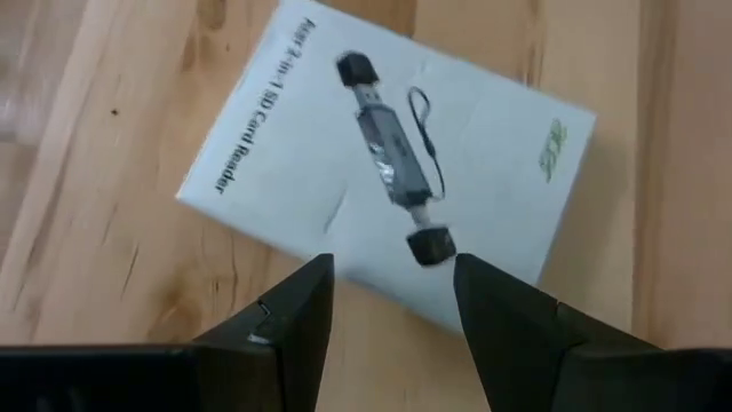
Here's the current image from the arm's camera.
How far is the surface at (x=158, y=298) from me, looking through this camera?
0.125 meters

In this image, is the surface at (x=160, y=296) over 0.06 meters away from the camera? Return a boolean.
true

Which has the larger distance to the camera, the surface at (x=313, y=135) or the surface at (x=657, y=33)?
the surface at (x=657, y=33)

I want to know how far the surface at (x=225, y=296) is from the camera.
0.125 meters

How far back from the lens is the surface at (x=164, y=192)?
0.132 meters

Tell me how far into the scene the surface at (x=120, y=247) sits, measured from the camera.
0.128 meters

